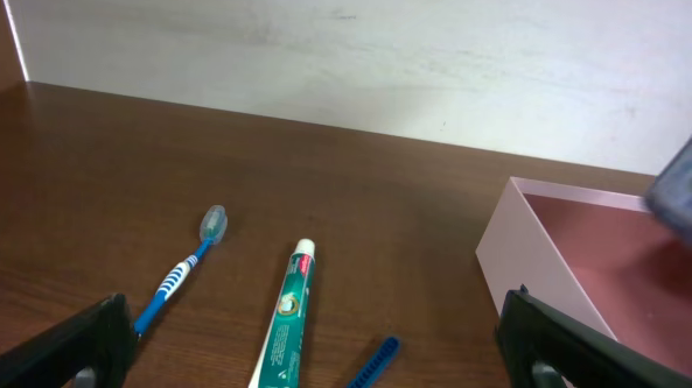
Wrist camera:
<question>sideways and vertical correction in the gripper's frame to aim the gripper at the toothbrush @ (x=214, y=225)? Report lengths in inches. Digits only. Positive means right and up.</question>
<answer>[-3.8, -4.7]</answer>
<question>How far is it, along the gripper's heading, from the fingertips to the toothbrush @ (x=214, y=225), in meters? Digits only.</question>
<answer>0.223</answer>
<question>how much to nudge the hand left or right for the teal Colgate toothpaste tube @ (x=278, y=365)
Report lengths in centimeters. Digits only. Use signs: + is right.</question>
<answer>-2.6</answer>
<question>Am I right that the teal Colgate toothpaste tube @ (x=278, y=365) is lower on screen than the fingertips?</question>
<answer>yes</answer>
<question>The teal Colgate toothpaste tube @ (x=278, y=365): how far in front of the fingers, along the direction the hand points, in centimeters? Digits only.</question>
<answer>9.6</answer>
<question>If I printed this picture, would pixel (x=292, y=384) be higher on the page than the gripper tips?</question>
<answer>no</answer>
